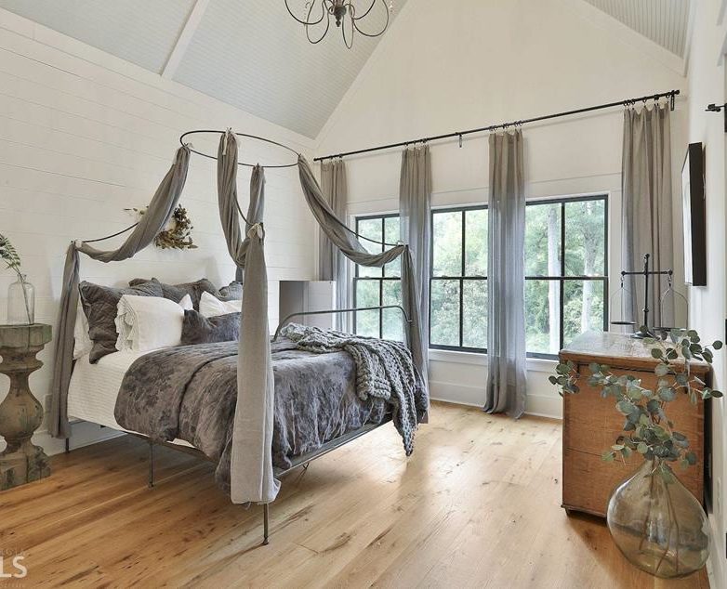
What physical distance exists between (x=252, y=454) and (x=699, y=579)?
6.65 ft

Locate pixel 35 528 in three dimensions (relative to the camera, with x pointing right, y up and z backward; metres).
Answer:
(-1.69, -1.20, -2.47)

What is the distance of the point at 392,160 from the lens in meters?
5.55

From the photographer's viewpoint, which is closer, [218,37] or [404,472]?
[404,472]

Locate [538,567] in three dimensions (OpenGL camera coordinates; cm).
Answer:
(78, -121, -213)

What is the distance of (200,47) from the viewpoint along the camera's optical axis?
4.39m

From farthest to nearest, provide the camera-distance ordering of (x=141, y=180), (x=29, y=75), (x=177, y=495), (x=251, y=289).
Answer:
(x=141, y=180), (x=29, y=75), (x=177, y=495), (x=251, y=289)

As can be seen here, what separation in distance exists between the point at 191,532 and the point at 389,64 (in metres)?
5.13

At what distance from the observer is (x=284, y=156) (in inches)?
224

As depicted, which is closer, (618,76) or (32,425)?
(32,425)

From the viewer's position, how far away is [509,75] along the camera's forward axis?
4785 millimetres

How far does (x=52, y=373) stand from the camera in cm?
361

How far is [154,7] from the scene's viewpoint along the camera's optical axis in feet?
12.8

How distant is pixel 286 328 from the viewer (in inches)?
164

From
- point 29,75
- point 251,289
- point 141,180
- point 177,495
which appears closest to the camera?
point 251,289

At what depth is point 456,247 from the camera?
5254 mm

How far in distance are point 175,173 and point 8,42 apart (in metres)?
1.52

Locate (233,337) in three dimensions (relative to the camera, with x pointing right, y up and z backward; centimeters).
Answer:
(-107, -36, -396)

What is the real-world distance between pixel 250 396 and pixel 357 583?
0.93m

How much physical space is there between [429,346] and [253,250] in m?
3.28

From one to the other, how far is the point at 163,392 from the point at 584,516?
2.46m

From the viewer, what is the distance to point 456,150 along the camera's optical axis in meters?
5.09

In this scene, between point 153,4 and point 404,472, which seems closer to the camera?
point 404,472
